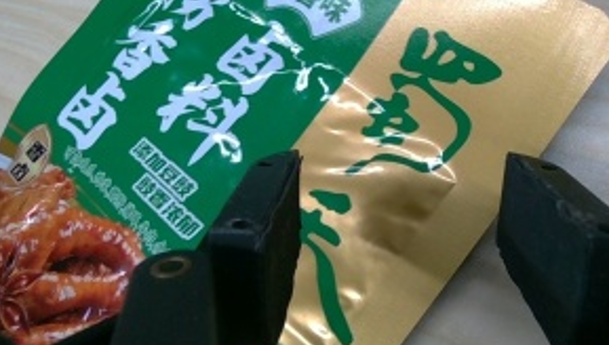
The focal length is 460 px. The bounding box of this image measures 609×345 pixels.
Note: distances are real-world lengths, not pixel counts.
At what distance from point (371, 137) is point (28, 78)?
0.147 m

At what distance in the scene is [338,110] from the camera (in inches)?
5.44

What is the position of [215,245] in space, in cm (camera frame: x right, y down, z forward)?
(-1.3, 1.1, 7.1)

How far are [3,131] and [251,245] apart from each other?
0.166 metres

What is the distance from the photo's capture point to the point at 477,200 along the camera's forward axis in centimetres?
11.9

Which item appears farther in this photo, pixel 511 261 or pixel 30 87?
pixel 30 87

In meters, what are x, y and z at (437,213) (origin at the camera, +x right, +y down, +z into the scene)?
(0.036, 0.011, 0.123)

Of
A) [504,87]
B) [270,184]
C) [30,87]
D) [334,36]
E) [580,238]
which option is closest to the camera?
[580,238]

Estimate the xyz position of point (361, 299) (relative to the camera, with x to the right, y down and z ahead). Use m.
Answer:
(0.016, 0.035, 0.126)

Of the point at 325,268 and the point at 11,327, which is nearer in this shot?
the point at 325,268

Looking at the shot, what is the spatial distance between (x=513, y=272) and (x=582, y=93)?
2.24 inches

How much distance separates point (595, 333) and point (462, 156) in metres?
0.063

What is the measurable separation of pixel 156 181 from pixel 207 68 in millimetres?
40

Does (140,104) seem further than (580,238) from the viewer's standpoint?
Yes

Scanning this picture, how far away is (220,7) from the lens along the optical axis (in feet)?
0.523

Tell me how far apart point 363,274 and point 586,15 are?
3.64 inches

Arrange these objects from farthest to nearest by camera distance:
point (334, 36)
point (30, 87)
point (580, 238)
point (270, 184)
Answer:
point (30, 87) > point (334, 36) > point (270, 184) > point (580, 238)

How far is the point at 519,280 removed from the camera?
0.083 metres

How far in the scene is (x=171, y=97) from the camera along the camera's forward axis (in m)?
0.154

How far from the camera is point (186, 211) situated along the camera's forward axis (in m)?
0.143

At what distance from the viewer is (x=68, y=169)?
0.161 m

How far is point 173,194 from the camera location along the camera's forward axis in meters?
0.146

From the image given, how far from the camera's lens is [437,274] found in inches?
4.78
